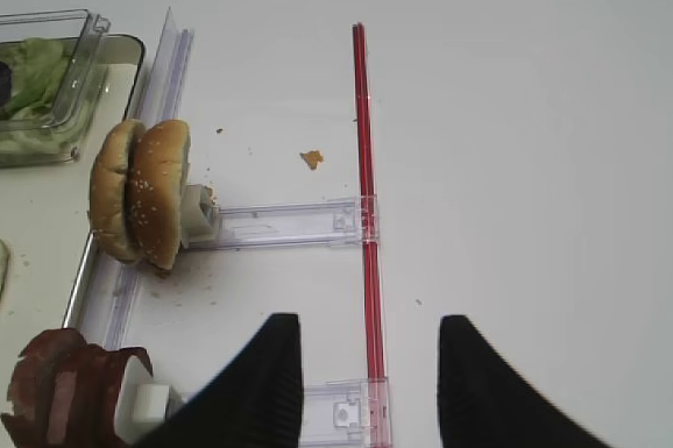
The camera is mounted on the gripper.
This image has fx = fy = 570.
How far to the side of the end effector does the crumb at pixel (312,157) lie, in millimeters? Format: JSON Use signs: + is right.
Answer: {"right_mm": -44}
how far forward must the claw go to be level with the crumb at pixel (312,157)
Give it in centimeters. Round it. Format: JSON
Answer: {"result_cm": 33}
